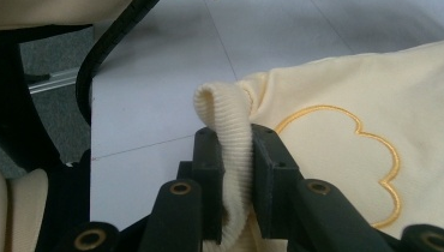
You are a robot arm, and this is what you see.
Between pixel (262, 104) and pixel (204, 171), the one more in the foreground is pixel (204, 171).
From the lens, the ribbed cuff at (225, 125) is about 0.096m away.
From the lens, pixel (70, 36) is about 1.217m away.
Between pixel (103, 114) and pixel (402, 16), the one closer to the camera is pixel (103, 114).
